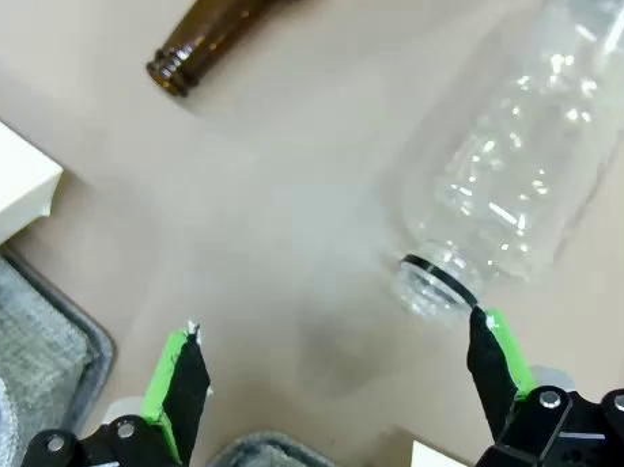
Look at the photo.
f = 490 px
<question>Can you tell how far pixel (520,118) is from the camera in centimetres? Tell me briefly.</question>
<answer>21.9 centimeters, roughly.</answer>
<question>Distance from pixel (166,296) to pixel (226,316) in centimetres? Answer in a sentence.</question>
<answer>I get 3.2 centimeters.</answer>
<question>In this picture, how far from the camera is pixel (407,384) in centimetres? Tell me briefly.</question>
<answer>Looks like 25.6 centimeters.</answer>
